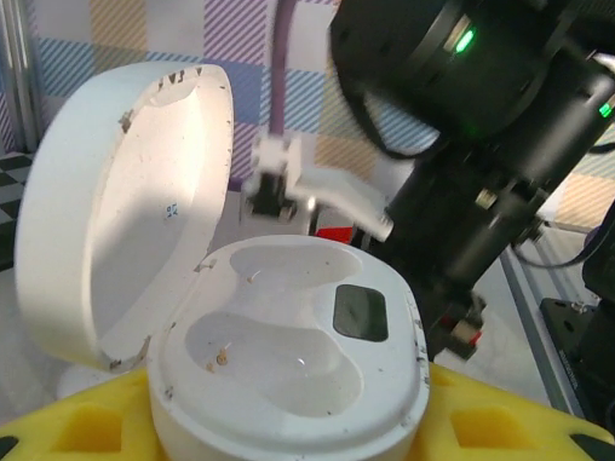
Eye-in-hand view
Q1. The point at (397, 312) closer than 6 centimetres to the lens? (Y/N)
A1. N

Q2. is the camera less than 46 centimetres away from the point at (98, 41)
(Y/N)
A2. N

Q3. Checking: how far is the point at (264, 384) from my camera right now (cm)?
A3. Roughly 6.9 centimetres

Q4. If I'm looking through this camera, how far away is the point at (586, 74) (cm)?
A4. Roughly 18.2 centimetres

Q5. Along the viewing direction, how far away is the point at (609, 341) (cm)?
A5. Roughly 37.8 centimetres

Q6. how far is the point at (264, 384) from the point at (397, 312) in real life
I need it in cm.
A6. Roughly 2.7 centimetres

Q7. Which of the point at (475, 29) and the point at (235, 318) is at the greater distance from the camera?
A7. The point at (475, 29)

